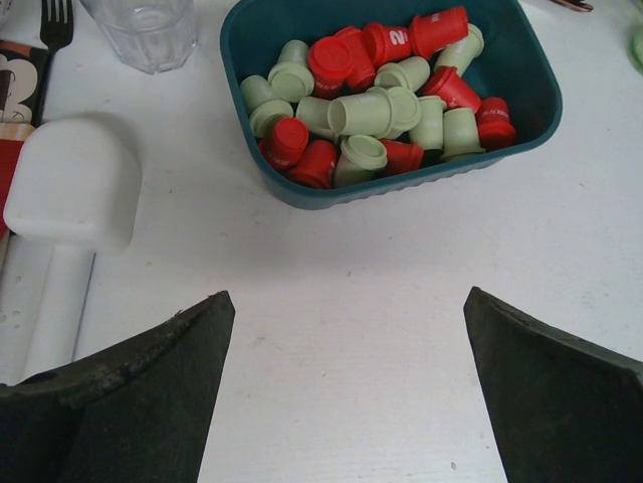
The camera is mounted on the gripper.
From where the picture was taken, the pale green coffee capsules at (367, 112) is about 10.9 inches away.
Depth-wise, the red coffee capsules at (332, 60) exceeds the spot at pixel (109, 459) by 9.4 inches.
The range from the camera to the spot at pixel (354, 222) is 12.5 inches.
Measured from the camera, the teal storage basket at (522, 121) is 13.0 inches away.
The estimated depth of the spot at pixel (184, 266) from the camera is 11.4 inches.
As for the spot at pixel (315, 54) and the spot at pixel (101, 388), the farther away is the spot at pixel (315, 54).
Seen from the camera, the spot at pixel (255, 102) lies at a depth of 11.8 inches.
